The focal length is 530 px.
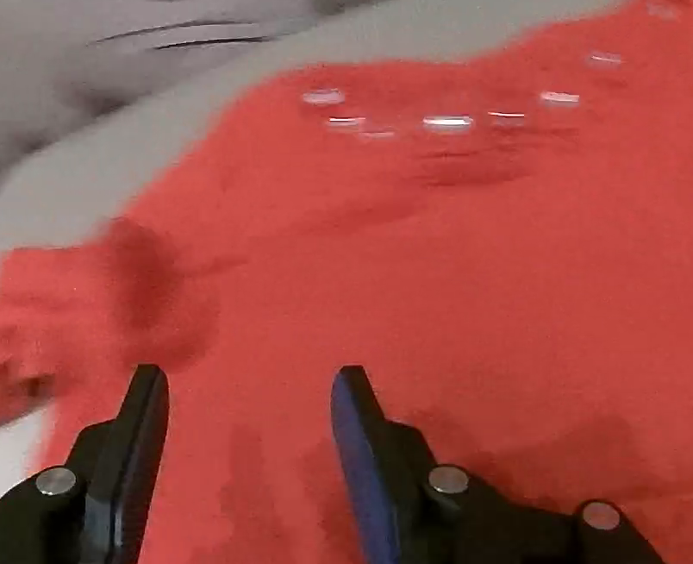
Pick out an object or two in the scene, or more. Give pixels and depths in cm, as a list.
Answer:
- neckline (447,114): 18.3 cm
- red garment (548,303): 13.4 cm

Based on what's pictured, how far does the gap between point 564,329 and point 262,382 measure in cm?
9.5

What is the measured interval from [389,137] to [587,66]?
0.079 m

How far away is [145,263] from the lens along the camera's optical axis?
23.0 cm

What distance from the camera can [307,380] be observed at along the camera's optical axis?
0.529 ft

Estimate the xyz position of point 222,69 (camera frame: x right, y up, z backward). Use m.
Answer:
(-0.085, 0.152, -0.347)

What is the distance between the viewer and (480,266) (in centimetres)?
15.0

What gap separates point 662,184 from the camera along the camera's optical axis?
5.07 inches

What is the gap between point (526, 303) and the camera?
138 millimetres

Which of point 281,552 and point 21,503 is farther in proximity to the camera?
point 281,552

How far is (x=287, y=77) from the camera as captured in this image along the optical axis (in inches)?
9.56

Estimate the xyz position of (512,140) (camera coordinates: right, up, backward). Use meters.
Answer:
(0.056, 0.045, -0.162)

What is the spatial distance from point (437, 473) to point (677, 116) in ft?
0.419

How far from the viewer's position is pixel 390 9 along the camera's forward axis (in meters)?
0.280

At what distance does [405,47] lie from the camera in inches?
10.03

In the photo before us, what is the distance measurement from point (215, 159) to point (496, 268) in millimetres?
153

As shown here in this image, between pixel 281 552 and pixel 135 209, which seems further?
pixel 135 209

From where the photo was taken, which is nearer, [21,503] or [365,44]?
[21,503]
